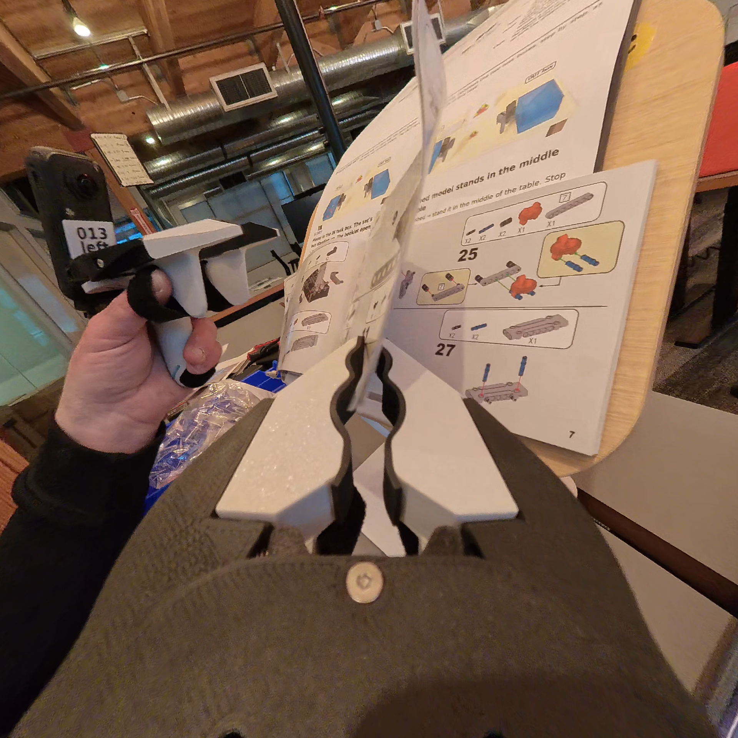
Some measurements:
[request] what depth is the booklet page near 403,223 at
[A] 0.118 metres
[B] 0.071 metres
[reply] A
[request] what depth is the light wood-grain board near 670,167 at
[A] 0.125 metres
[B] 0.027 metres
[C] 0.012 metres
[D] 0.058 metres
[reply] A
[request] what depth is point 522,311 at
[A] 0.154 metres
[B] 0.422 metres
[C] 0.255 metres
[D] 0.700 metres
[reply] A
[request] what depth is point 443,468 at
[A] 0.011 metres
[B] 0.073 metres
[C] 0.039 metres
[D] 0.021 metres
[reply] B
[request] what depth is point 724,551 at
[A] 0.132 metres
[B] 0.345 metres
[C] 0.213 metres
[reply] C
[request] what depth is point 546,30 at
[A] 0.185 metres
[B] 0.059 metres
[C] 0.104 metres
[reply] A
